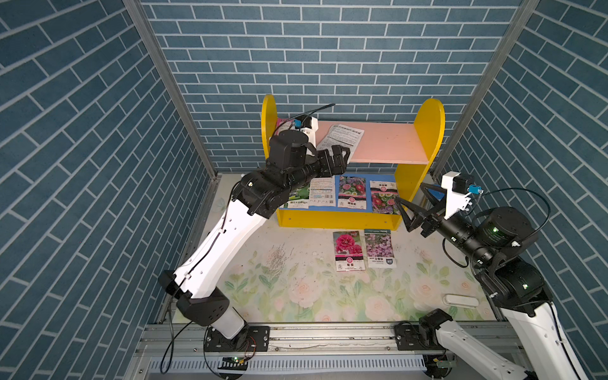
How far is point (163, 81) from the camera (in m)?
0.87
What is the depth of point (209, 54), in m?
0.83
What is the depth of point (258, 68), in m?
0.87
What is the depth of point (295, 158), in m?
0.44
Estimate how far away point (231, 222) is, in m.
0.41
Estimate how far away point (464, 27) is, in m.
0.77
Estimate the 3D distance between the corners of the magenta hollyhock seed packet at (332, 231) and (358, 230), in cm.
11.2
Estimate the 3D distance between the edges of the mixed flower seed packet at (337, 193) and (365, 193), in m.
0.12
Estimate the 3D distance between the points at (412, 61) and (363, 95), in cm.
20.3
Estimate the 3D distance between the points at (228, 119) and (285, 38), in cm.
41.4
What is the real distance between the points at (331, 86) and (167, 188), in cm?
74.5
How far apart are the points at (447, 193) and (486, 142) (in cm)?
63.5
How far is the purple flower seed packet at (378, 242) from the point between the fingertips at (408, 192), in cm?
45.3
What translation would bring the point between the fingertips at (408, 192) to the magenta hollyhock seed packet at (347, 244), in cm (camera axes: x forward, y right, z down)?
41.1, -9.2, 21.4
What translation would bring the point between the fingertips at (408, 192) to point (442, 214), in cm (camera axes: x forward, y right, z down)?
-8.8, 3.3, 4.4
